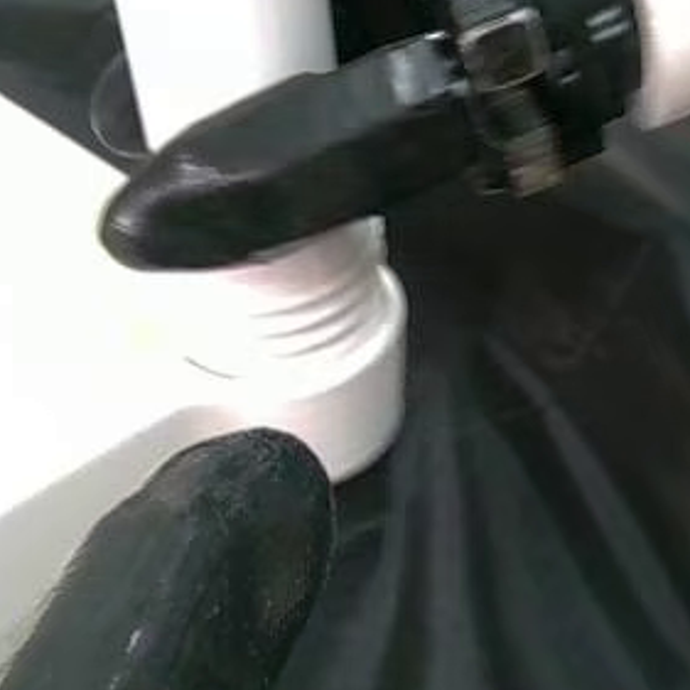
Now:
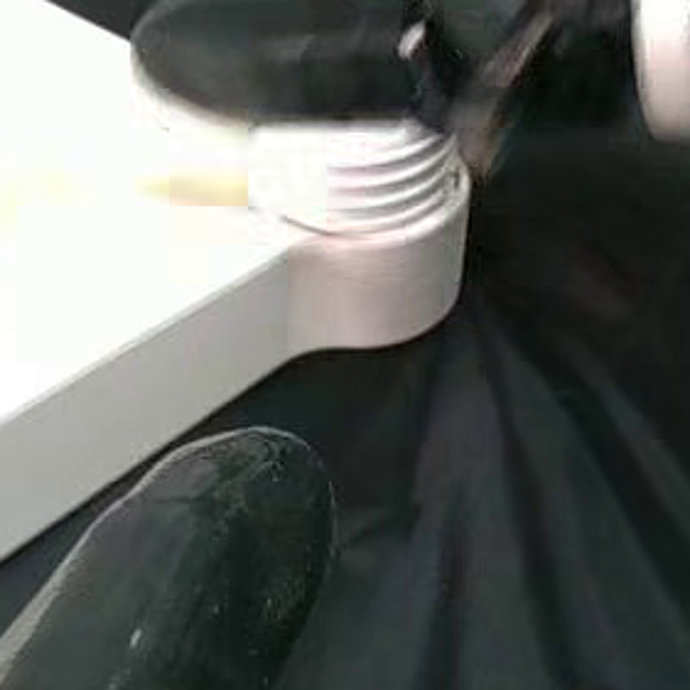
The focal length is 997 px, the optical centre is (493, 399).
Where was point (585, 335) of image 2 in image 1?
[529, 367]
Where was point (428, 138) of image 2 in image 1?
moved
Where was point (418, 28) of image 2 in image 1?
moved
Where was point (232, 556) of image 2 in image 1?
on the gripper
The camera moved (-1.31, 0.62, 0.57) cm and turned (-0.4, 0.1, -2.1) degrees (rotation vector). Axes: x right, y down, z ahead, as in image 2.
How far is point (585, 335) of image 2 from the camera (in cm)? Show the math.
Match in image 1: (529, 367)
Lens distortion: small
Corrected for the turn = (529, 367) rotated by (0.4, -0.1, 2.1) degrees = (529, 361)
Shift in x = 529 − 585 = -56 px
Pixels from centre = 529 − 493 = 36 px
Depth = (focal length × move right − pixels from centre × move ahead) / shift = (997 × (-1.31) − 36 × 0.57) / (-56) = (-1306.07 − 20.52) / (-56) = -1326.59 / (-56) = 23.7 cm
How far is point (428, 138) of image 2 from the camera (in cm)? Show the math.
Match in image 1: it moved, so can't triangulate
Depth by eye ≈ 19.5 cm
